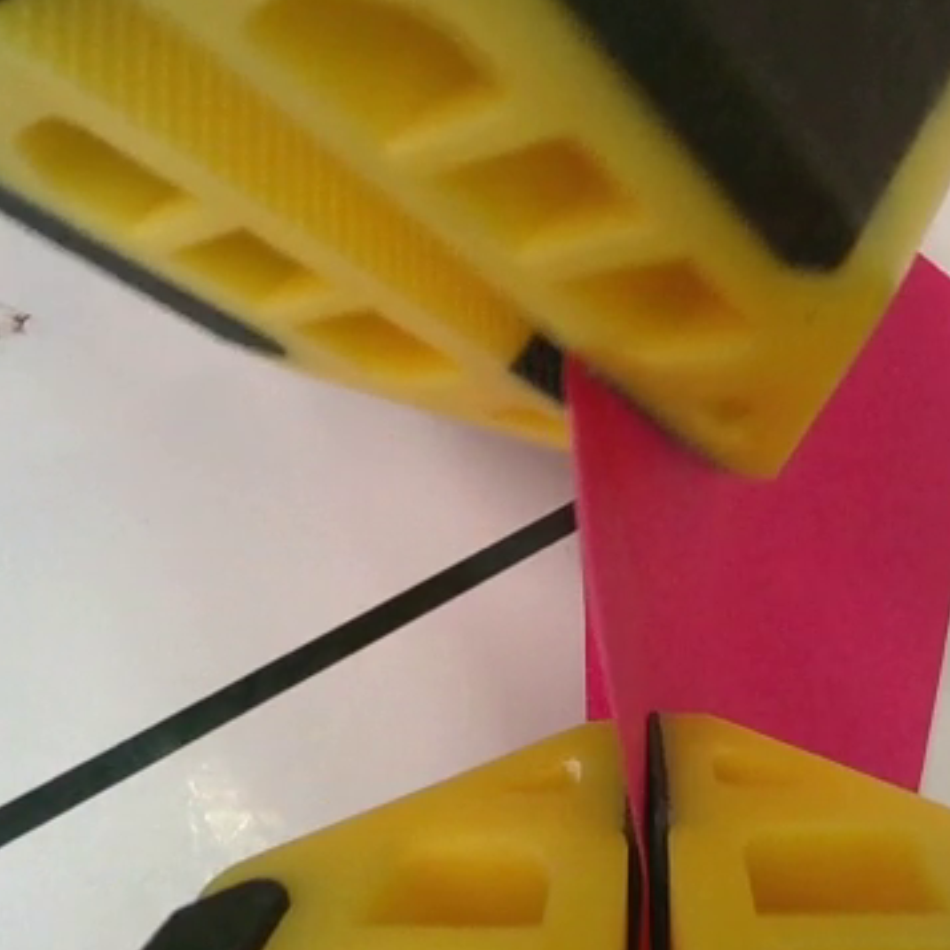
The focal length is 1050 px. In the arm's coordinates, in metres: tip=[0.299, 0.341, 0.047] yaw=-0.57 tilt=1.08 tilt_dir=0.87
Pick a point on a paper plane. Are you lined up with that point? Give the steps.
Paper plane: at (802, 538)
Spot straight below the gripper: (577, 857)
Gap right in the image ≈ 0.026 m
Gap up in the image ≈ 0.037 m
Image right, in the arm's axes = (cos(yaw), sin(yaw)) = (cos(-0.57), sin(-0.57)) = (0.842, -0.540)
Image up, in the arm's axes = (-sin(yaw), cos(yaw)) = (0.540, 0.842)
Move = gap right × image right + gap up × image up = 0.026 × (0.842, -0.540) + 0.037 × (0.540, 0.842) = (0.042, 0.017) m
Goal = tip + move = (0.299, 0.341) + (0.042, 0.017) = (0.341, 0.358) m
Length of the move = √(0.042² + 0.017²) = 0.045 m
Lined up (within 0.02 m)? 0.045 ≥ 0.02, so no
